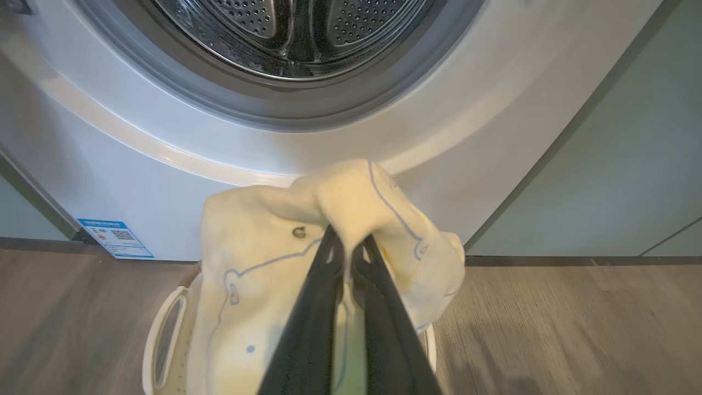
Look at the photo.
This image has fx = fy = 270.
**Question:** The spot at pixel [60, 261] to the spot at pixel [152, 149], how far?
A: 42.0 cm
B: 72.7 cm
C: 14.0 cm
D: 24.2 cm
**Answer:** A

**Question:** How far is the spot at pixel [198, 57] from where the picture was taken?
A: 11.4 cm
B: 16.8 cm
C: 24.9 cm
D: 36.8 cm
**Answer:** C

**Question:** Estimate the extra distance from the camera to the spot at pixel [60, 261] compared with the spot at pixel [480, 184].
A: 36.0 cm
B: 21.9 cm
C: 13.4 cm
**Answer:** C

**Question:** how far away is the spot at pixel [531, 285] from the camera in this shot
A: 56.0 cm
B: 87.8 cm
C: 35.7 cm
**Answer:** A

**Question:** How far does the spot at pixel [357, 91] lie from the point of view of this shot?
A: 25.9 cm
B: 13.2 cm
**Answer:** A

